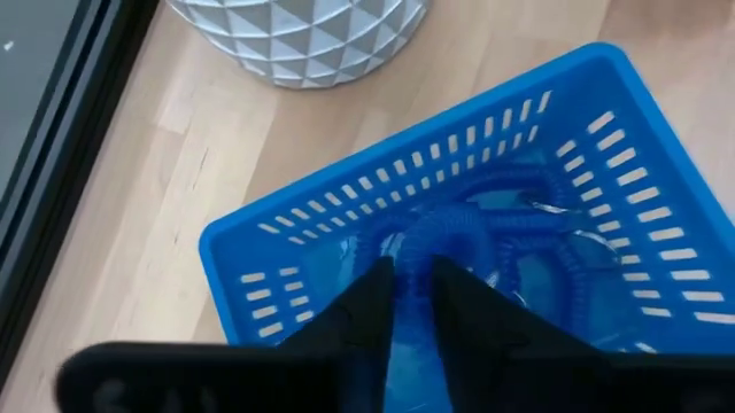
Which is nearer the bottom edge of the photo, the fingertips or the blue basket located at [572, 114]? the fingertips
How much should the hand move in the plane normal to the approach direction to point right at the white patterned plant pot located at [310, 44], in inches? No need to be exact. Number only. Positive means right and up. [-1, 3]
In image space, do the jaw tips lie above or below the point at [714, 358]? above
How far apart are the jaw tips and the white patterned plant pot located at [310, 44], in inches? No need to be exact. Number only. 4
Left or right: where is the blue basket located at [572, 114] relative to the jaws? right
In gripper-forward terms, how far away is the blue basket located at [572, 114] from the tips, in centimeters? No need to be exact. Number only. 4
